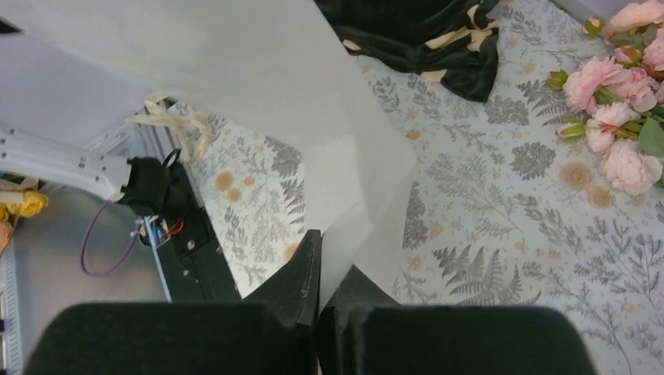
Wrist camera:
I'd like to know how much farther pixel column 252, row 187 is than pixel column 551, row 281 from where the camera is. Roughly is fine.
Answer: 8 in more distance.
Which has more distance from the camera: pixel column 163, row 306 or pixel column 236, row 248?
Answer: That would be pixel column 236, row 248.
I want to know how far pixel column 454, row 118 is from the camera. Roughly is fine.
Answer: 24 in.
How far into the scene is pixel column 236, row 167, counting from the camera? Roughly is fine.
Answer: It's about 28 in away.
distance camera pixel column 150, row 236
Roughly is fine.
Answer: Looks like 28 in.
